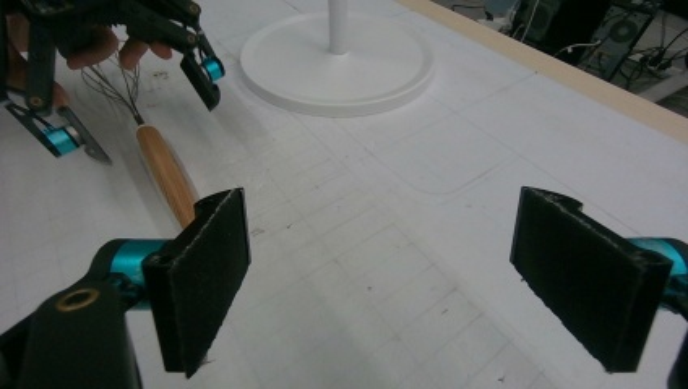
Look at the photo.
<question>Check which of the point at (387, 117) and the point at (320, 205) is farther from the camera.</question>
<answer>The point at (387, 117)</answer>
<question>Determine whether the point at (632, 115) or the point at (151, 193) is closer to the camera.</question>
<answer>The point at (151, 193)</answer>
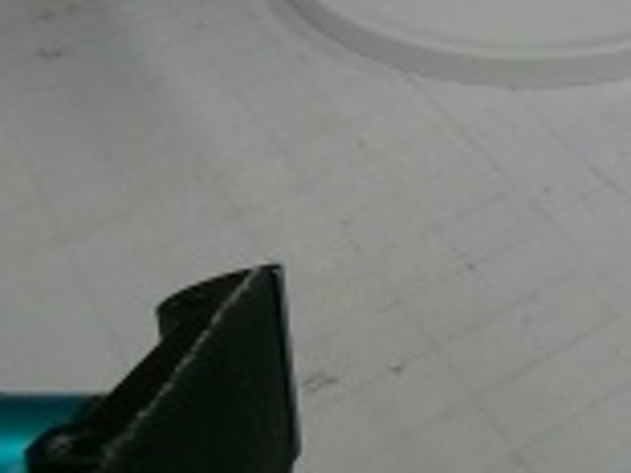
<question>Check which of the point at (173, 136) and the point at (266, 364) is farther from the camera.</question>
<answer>The point at (173, 136)</answer>
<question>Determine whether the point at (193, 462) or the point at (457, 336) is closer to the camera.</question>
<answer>The point at (193, 462)</answer>
